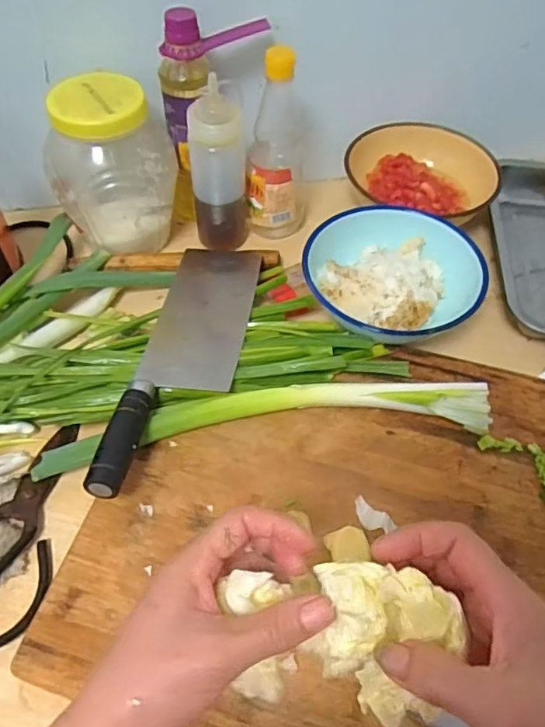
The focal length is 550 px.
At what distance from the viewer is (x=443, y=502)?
1.467 ft

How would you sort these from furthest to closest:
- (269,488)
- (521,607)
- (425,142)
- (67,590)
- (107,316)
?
(425,142) > (107,316) > (269,488) > (67,590) > (521,607)

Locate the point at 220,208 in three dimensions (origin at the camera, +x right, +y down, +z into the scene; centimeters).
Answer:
(-5.7, -16.9, 59.6)

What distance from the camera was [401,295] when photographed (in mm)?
526

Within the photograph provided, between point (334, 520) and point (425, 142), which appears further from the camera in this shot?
point (425, 142)

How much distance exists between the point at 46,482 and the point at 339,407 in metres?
0.262

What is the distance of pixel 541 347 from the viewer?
563 mm

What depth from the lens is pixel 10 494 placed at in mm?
453

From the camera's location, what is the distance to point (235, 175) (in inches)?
22.32

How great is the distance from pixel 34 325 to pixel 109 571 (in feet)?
0.844

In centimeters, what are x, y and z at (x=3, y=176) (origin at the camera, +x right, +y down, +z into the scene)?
(-30.3, -21.0, 61.4)

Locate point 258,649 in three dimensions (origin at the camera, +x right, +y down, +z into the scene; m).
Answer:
(-0.006, 0.132, 0.251)

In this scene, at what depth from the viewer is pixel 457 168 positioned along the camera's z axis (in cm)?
64.6

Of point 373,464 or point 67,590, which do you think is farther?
point 373,464

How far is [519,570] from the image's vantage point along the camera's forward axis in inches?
16.64

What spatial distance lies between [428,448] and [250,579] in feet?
0.808

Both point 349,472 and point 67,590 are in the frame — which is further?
point 349,472

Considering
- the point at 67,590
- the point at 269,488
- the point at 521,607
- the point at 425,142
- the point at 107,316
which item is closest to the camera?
the point at 521,607

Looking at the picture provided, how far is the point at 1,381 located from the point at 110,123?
0.828ft

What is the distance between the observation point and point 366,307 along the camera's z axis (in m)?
0.534

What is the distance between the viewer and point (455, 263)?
1.803 ft

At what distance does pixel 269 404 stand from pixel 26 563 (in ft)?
0.755

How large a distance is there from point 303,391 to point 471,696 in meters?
0.292
